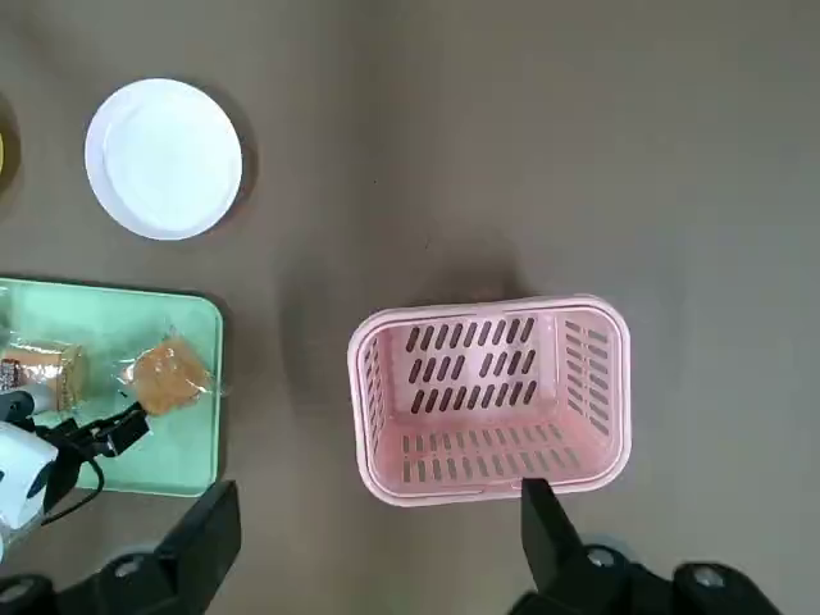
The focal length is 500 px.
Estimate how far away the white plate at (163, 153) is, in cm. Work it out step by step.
Real span ≈ 18.4 cm
Edge pixels: (163, 80), (163, 238)
Span in pixels = 238 − 80 = 158 px
Distance from the camera = focal length × real span / span in pixels = 500 × 18.4 / 158 = 58.2 cm
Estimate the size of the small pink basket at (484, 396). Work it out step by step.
Real span ≈ 27.7 cm
Edge pixels: (353, 411), (629, 390)
Span in pixels = √((629 − 353)² + (411 − 390)²) = 277 px
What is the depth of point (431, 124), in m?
0.595
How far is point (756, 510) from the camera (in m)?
0.670
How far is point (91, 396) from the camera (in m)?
0.633
